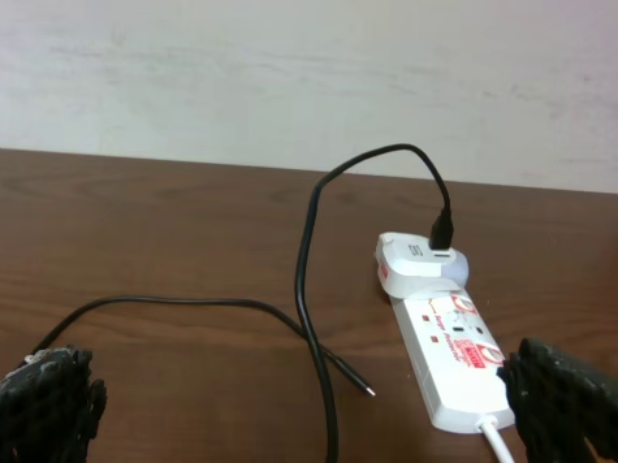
### Please tell me the depth of the spot at pixel (608, 53) as seen from the camera. (Unit: cm)
55.7 cm

### Distance of the spot at pixel (362, 113) from camera < 30 cm?
no

### Is the spot at pixel (11, 333) or is the spot at pixel (85, 125) the farther one from the camera?
the spot at pixel (85, 125)

### Report the depth value at the spot at pixel (351, 216). (Unit: cm)
49.8 cm

### depth of the spot at pixel (107, 105)
(Unit: cm)
54.5 cm

### How far apart are the spot at pixel (362, 113) and the spot at pixel (311, 143) in real space, point to point (cm)?
7.9 cm

### What distance is the spot at pixel (311, 143) from the camera at (cm)?
58.8 cm

